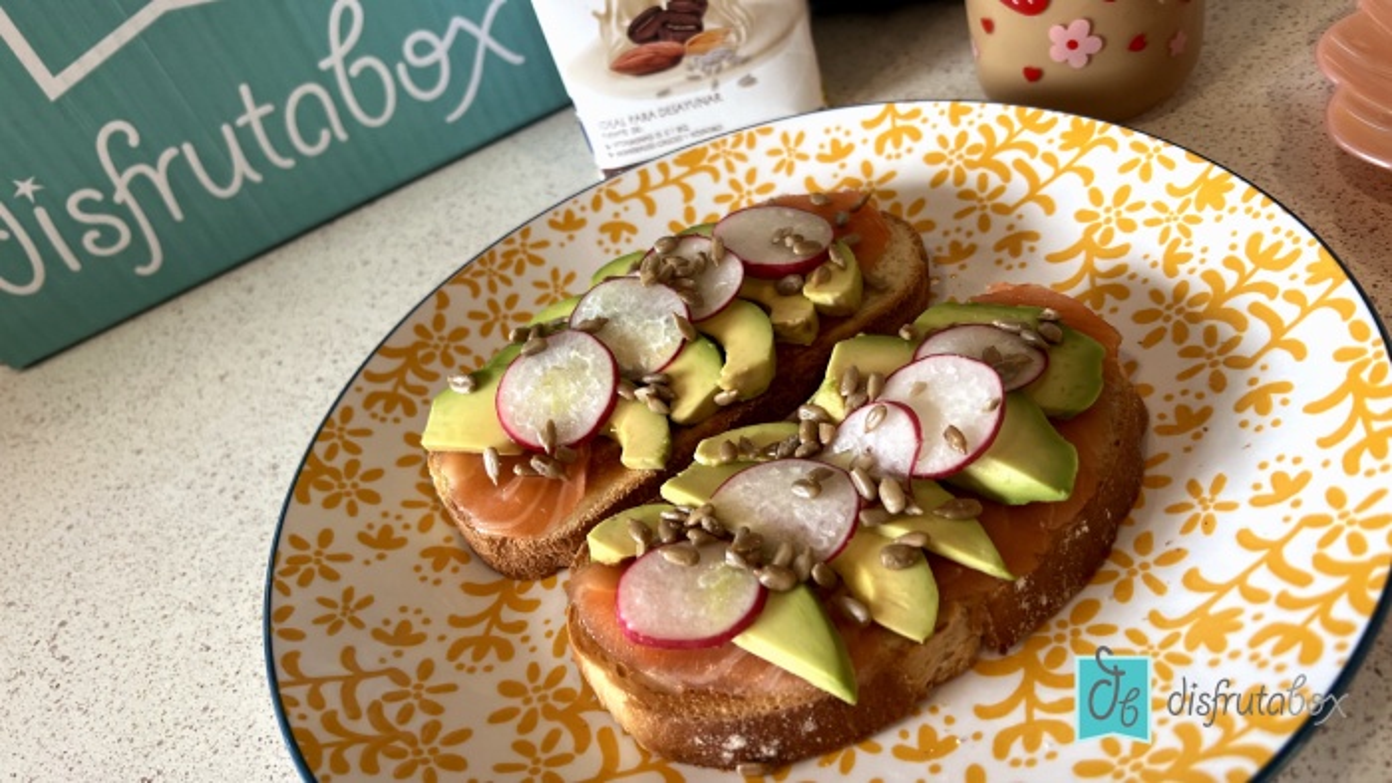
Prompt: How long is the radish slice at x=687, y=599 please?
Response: roughly 3.2 centimetres

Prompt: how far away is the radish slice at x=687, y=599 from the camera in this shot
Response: roughly 35.7 centimetres

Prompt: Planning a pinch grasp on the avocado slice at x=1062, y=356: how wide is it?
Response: roughly 1.7 centimetres

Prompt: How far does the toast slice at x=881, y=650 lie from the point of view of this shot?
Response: roughly 35.4 centimetres

